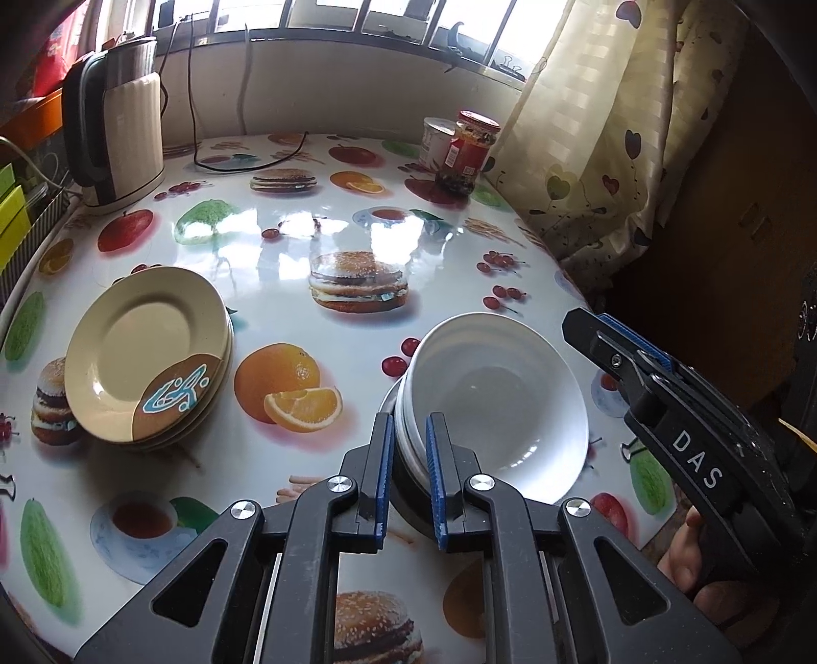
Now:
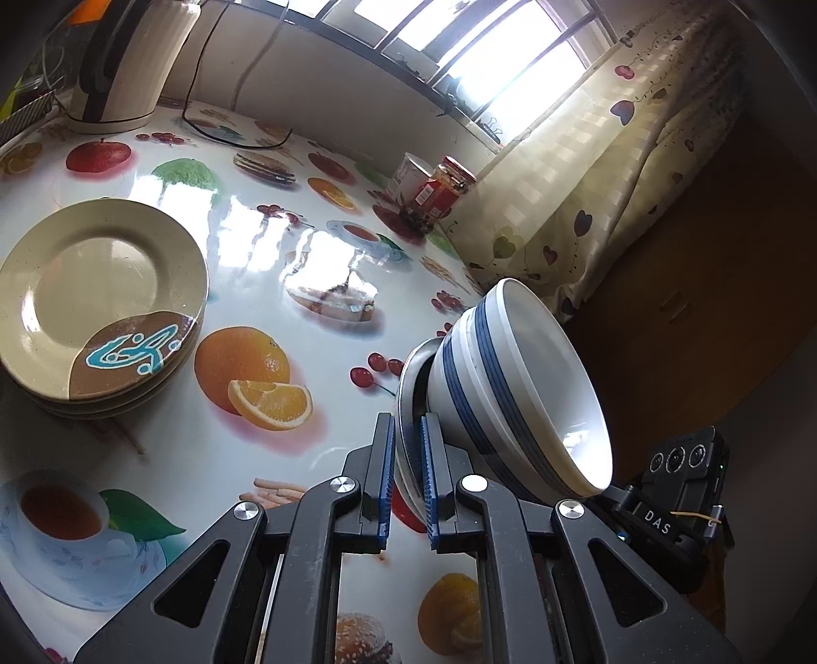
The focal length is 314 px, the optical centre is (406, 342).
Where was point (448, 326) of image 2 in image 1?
[498, 289]
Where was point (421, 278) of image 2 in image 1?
[463, 245]
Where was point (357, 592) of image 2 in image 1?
[383, 571]
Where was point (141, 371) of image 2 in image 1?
[181, 408]
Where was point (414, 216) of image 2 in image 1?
[450, 180]
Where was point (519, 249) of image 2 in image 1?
[574, 186]
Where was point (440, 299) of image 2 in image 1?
[487, 261]
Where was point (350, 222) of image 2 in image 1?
[379, 207]
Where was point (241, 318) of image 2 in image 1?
[273, 337]
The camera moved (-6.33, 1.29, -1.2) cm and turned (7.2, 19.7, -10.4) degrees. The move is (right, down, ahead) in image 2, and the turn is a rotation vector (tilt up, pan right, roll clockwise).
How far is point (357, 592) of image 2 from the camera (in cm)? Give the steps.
Same point in image 1: (383, 571)
Lens distortion: too large to triangulate
Depth ≈ 13.2 cm
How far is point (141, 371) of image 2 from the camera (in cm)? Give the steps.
Same point in image 1: (181, 408)
Lens distortion: too large to triangulate
Depth ≈ 10.1 cm
